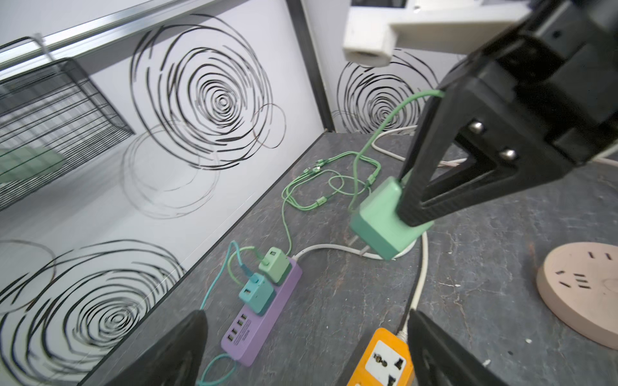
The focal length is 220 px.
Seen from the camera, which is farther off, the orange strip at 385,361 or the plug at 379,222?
orange strip

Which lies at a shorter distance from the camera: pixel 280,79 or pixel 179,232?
pixel 179,232

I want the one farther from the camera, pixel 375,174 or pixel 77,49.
pixel 375,174

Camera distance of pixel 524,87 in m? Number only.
0.10

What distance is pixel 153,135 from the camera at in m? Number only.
0.45

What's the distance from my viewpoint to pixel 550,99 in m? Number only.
0.10

